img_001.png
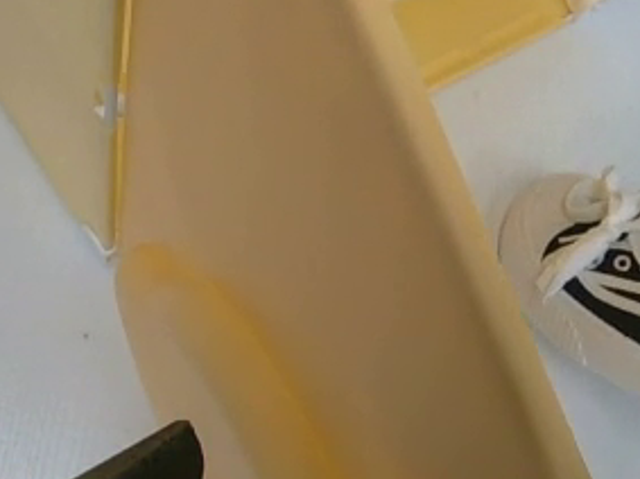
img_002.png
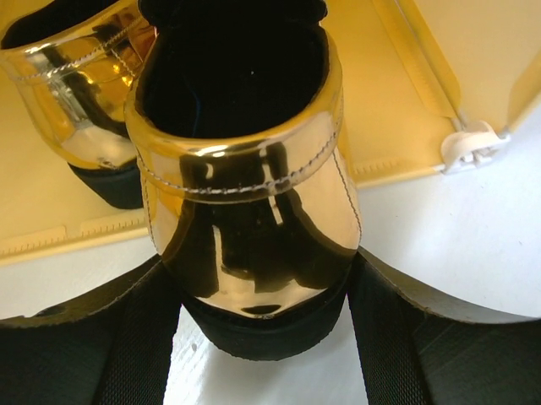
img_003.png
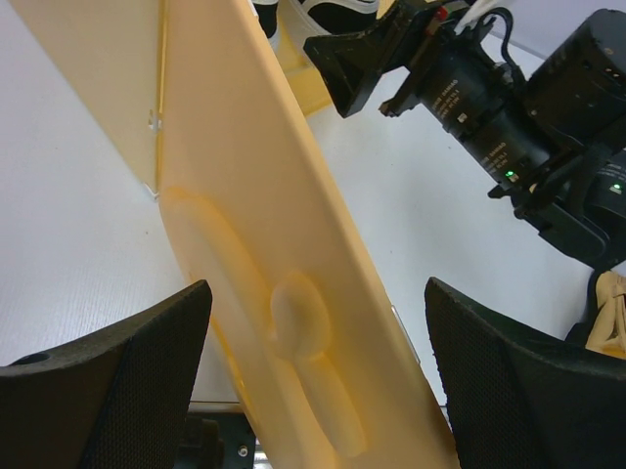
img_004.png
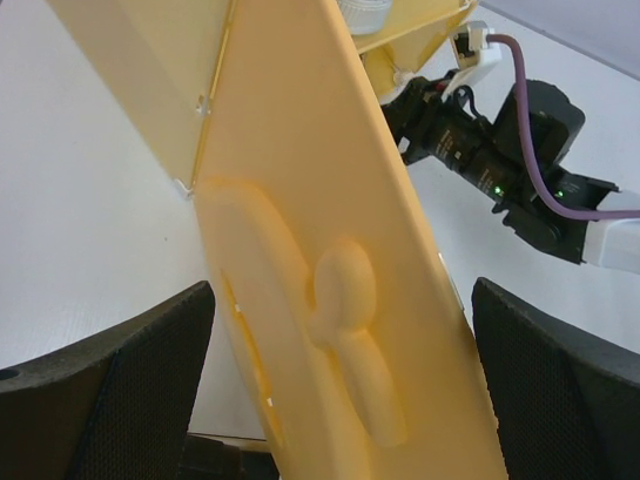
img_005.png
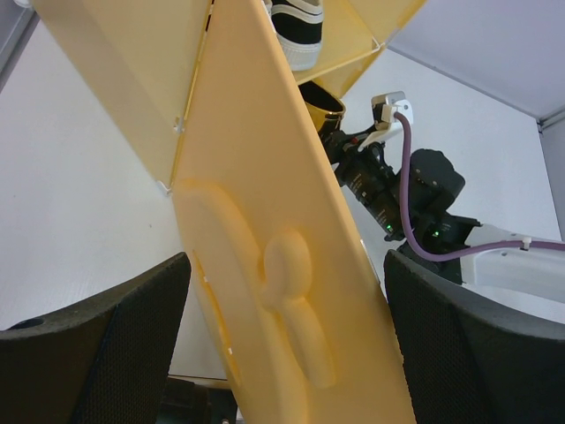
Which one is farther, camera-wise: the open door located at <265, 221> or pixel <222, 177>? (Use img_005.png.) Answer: Pixel <222, 177> sits farther back.
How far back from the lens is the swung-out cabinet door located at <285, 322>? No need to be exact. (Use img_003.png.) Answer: 17 cm.
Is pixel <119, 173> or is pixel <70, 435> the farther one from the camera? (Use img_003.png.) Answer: Pixel <119, 173> is further away.
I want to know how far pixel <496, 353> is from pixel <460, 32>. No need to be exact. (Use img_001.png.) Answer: It's about 46 cm.
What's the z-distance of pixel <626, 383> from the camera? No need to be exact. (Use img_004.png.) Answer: Close to 6 cm.
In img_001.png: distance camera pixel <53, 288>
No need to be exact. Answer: Roughly 45 cm.
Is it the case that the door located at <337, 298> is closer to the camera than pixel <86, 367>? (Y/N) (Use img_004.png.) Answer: N
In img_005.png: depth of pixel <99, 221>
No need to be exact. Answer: Estimated at 44 cm.
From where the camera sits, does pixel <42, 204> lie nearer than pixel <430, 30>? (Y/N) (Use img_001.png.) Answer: Y
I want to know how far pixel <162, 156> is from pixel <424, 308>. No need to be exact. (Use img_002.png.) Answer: Close to 7 cm.
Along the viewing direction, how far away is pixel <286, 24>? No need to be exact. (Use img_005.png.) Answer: Looks like 37 cm.
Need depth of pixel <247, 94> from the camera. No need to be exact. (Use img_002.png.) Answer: About 11 cm from the camera.
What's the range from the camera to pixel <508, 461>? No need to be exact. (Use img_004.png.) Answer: Maybe 11 cm.
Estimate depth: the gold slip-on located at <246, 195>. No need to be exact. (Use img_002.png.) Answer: About 7 cm.
